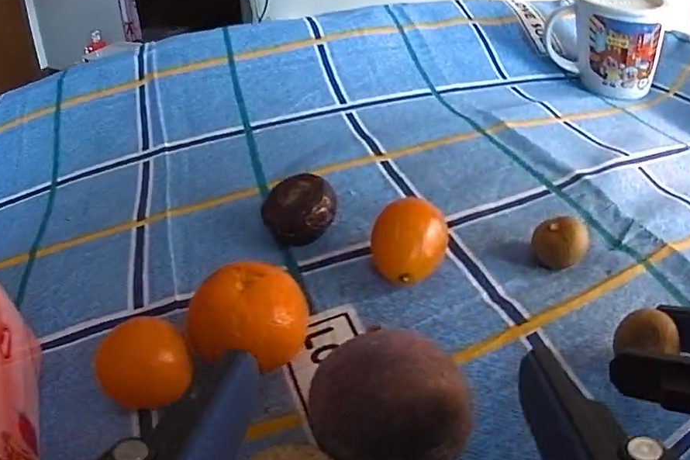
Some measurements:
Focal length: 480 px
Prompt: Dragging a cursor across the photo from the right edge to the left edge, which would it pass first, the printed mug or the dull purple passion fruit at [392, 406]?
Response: the printed mug

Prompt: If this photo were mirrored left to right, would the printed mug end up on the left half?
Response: yes

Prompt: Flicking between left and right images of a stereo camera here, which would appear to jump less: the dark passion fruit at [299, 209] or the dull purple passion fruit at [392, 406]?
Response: the dark passion fruit

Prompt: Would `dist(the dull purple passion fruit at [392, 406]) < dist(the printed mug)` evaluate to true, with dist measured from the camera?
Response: yes

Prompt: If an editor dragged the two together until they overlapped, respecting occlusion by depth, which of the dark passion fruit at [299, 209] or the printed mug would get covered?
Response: the printed mug

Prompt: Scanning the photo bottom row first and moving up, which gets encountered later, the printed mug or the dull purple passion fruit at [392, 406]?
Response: the printed mug

